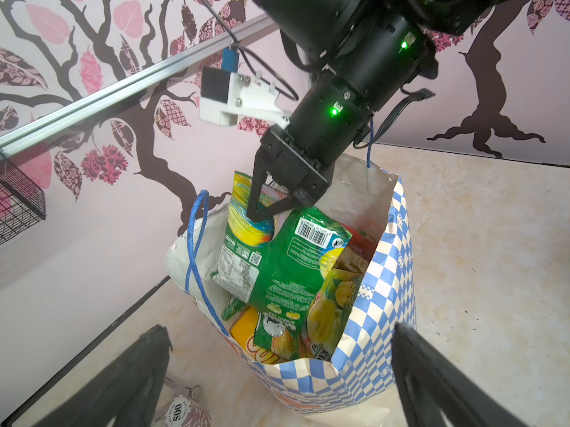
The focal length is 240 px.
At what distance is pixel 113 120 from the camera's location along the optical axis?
0.50 metres

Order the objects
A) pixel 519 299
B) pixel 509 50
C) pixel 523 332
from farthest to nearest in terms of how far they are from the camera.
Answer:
1. pixel 509 50
2. pixel 519 299
3. pixel 523 332

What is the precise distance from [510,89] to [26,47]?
3.279ft

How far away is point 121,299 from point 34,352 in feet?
0.57

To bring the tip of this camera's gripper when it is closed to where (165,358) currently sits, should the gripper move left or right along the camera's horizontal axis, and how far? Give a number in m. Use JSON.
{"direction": "left", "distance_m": 0.045}

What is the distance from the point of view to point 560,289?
39.1cm

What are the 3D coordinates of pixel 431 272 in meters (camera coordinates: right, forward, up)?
(0.273, 0.462, -0.102)

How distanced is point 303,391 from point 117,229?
0.57 meters

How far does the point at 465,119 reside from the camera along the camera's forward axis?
2.233 ft

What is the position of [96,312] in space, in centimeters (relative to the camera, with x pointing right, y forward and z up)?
(-46.6, 58.0, -22.8)

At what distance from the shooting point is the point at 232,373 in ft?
1.43

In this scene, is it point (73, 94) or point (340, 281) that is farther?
point (73, 94)

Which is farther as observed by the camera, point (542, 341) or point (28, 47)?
point (28, 47)

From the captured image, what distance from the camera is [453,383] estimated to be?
0.07 meters

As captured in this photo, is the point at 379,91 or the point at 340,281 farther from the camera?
the point at 340,281

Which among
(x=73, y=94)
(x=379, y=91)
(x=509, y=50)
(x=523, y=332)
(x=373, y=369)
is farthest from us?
(x=509, y=50)

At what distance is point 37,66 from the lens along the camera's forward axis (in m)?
0.39

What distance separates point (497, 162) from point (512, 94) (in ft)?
0.50

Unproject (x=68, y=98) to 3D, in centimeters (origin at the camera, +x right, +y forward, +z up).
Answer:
(-41.7, 43.6, 20.8)

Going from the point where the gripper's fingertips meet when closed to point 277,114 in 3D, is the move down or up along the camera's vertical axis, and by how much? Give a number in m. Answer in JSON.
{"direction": "up", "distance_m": 0.128}

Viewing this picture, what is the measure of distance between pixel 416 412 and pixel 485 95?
790mm

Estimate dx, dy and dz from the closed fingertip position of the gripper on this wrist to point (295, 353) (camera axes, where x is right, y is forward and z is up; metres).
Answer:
(0.017, 0.219, -0.122)

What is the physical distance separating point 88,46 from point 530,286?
34.47 inches

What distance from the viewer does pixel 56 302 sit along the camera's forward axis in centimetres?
51.6

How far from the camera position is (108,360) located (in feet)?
1.71

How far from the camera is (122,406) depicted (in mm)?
74

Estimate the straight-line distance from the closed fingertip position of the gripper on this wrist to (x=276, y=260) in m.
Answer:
0.17
